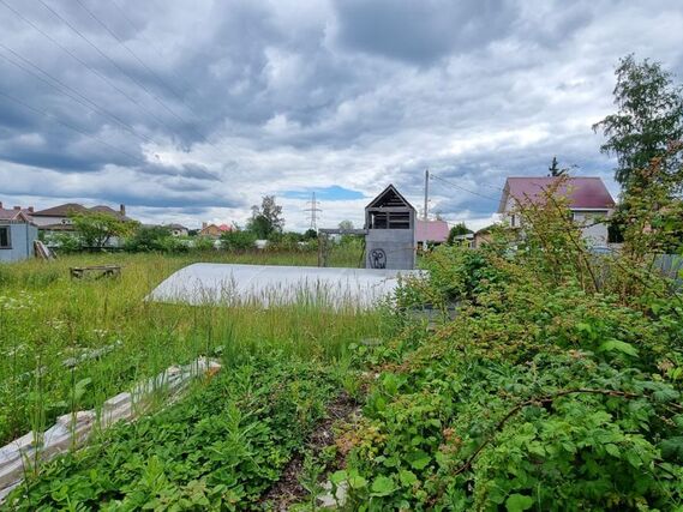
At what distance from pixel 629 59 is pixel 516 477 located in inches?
708

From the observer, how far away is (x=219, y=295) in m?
5.66

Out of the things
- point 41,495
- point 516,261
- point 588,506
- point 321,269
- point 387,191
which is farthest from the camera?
point 387,191

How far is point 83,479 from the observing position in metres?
1.67

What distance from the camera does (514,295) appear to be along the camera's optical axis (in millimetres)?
2121

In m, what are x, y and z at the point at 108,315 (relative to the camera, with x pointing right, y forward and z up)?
(-2.91, 4.70, -0.75)

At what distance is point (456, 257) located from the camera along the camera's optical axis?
4.26 m

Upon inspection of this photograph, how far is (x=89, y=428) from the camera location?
2.14 metres

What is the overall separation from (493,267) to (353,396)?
6.07ft

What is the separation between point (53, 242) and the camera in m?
21.5

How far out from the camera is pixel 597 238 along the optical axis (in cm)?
280

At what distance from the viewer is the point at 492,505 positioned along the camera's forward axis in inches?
43.2

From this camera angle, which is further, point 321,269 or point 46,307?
point 321,269

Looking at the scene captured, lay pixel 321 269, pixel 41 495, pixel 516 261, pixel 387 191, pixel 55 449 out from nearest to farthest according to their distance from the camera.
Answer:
1. pixel 41 495
2. pixel 55 449
3. pixel 516 261
4. pixel 321 269
5. pixel 387 191

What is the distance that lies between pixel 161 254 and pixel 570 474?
17.5 metres

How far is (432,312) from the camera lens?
12.5 feet

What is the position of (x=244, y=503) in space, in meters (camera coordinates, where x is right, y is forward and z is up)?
(-0.41, 1.58, -1.06)

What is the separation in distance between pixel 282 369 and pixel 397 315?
1375 millimetres

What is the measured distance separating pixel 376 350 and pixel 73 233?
26.4 meters

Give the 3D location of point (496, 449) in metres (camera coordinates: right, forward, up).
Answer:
(0.47, 1.09, -0.59)

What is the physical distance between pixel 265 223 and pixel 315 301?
111 ft

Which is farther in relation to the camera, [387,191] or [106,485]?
[387,191]

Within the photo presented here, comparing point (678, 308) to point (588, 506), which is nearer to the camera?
point (588, 506)
